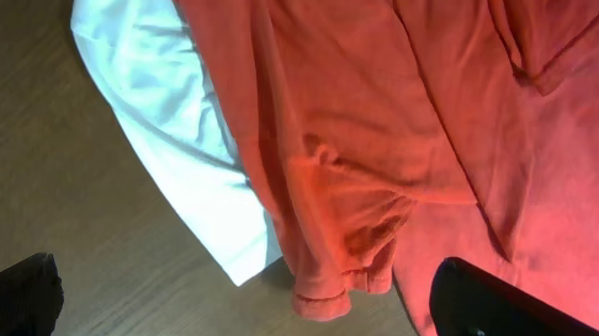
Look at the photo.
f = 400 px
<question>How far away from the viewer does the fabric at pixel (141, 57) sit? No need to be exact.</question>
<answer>Its depth is about 10 inches.</answer>
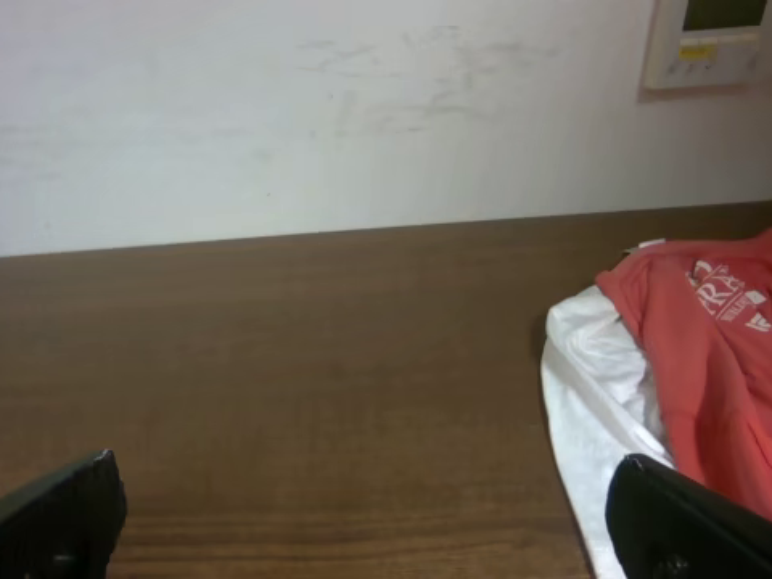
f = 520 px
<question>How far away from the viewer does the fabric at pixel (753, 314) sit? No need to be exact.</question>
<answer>Its depth is about 16 inches.</answer>
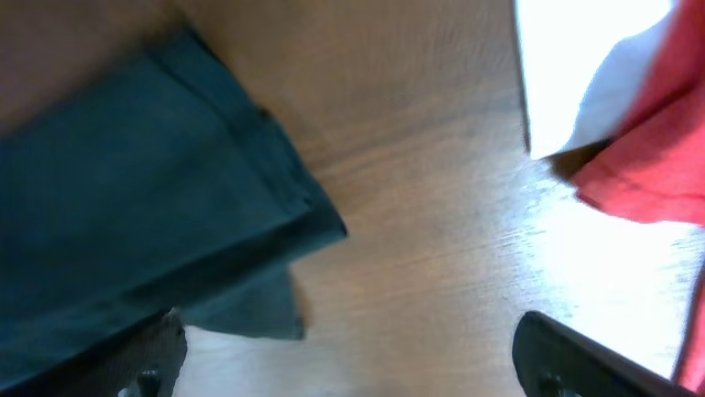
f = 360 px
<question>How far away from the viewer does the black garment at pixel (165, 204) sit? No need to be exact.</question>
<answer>Its depth is about 9 inches.</answer>
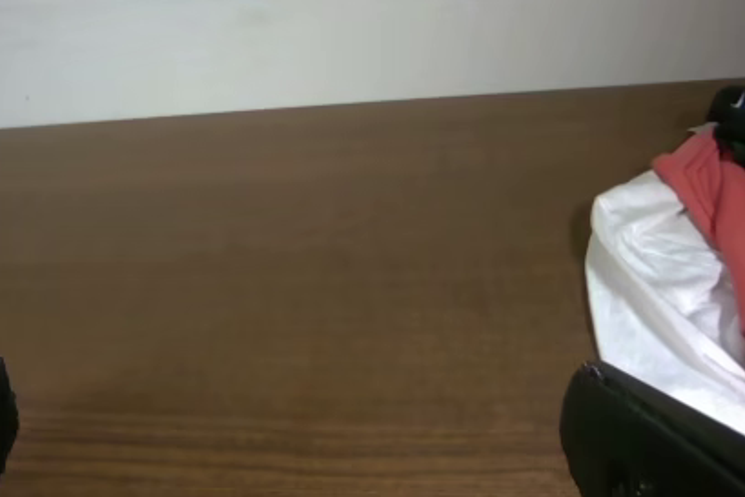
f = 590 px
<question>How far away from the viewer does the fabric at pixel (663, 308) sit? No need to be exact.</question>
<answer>Its depth is about 12 inches.</answer>
